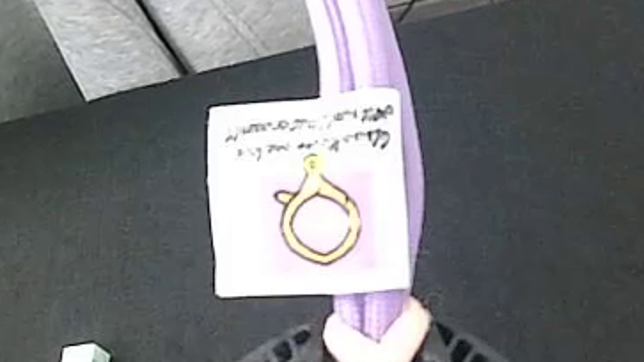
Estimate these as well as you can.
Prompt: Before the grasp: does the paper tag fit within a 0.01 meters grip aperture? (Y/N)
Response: N

